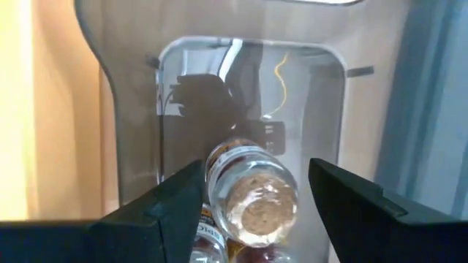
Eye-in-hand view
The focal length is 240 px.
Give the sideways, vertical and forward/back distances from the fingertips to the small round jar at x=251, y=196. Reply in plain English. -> Relative to the gripper's fingertips, the small round jar at x=251, y=196 is positioned 0.3 cm left, 0.3 cm down and 1.4 cm back.
